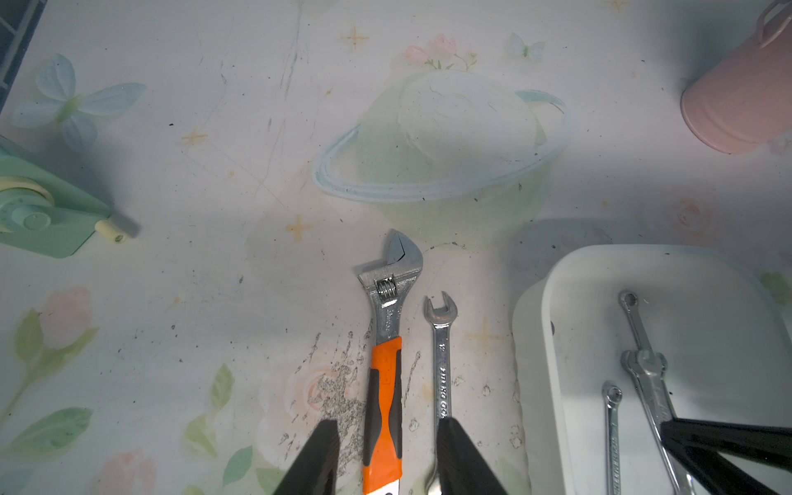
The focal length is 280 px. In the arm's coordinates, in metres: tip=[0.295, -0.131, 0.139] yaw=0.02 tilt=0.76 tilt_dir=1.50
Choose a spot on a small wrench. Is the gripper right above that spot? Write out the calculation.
Small wrench: at (611, 392)
Going straight down, the gripper lands at: (374, 382)
Error right in the image ≈ 0.194 m
Error up in the image ≈ -0.011 m
Image right, in the arm's axes = (cos(yaw), sin(yaw)) = (cos(0.02), sin(0.02)) = (1.000, 0.020)
Image up, in the arm's axes = (-sin(yaw), cos(yaw)) = (-0.020, 1.000)
Move = error right * image right + error up * image up = 0.194 * (1.000, 0.020) + (-0.011) * (-0.020, 1.000) = (0.194, -0.007) m
New position = tip + move = (0.295, -0.131) + (0.194, -0.007) = (0.489, -0.138) m
Distance to move = sqrt(0.194^2 + (-0.007)^2) = 0.194 m
Lined up (within 0.02 m)? 0.194 >= 0.02, so no
